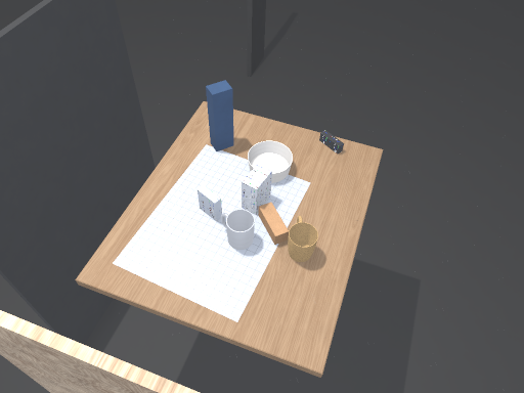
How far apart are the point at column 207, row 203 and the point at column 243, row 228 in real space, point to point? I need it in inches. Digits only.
5
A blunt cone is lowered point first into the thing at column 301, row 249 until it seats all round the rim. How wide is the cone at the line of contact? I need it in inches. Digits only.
3
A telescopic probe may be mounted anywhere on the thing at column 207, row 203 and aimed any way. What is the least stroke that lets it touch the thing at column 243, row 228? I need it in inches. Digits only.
1
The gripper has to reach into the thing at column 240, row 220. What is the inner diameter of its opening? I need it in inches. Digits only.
3
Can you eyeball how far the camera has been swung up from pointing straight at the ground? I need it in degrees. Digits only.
39
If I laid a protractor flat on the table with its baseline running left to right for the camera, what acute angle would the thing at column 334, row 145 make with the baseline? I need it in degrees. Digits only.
49
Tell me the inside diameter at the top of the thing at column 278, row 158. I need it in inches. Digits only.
5
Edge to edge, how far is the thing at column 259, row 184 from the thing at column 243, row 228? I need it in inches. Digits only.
2
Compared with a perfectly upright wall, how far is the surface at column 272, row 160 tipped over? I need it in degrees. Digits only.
90
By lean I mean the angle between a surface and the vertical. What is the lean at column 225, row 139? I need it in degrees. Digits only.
0
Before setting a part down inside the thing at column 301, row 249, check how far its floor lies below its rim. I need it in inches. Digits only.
3
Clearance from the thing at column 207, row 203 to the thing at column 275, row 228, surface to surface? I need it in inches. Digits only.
4
